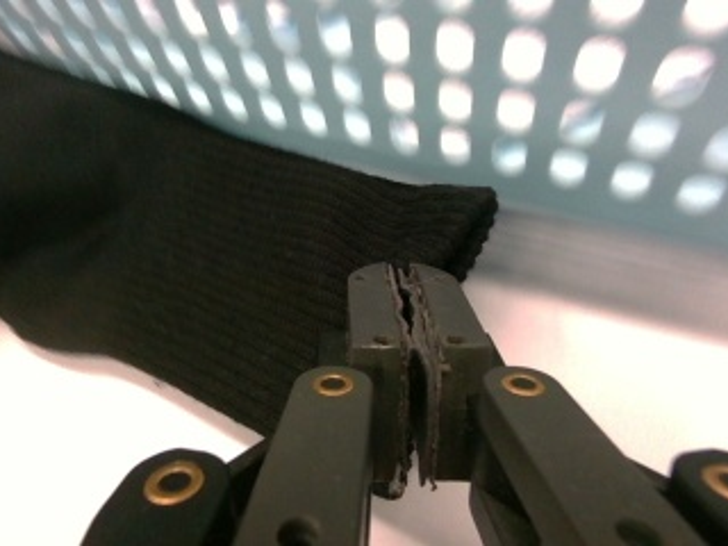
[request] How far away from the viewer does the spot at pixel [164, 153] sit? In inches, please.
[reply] 6.6 inches
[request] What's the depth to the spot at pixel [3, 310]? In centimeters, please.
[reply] 15.0 centimeters
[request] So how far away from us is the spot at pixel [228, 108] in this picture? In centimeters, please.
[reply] 16.4 centimeters
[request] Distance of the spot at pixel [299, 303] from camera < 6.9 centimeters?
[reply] No
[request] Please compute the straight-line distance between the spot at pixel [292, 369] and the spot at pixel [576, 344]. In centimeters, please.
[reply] 7.3 centimeters
